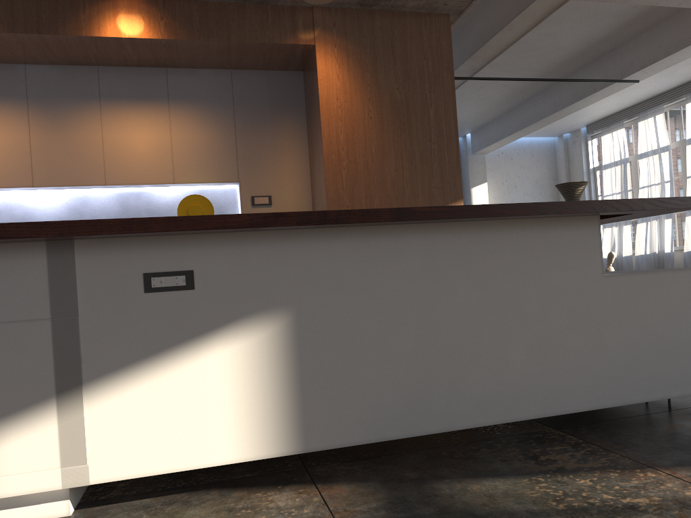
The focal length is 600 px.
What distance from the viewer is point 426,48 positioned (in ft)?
15.0

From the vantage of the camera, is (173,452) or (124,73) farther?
(124,73)

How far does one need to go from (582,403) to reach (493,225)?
2.70 feet

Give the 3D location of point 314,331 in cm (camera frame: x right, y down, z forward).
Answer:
(-20, 22, 216)

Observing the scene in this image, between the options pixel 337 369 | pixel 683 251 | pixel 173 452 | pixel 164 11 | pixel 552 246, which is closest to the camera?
pixel 173 452

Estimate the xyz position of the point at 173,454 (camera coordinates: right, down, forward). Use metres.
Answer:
(-0.67, 0.62, 2.02)

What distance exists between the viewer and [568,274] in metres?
2.45

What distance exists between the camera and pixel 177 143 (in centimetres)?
459

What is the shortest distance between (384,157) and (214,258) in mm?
2597

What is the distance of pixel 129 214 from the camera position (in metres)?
4.71

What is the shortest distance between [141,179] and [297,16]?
1.68 meters

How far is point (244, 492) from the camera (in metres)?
2.09

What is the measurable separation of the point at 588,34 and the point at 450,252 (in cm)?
760

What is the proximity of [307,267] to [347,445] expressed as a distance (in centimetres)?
67

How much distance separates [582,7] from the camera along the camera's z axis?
7.63 m

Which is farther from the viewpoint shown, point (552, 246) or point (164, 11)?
point (164, 11)

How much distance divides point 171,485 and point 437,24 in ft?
12.5

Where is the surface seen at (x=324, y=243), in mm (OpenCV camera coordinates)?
(-170, -106, 2180)

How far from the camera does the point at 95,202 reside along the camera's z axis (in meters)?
4.65

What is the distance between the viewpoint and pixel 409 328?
2.26 m

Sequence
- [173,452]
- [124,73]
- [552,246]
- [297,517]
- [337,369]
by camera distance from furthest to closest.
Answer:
[124,73], [552,246], [337,369], [173,452], [297,517]

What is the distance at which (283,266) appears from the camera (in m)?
2.14
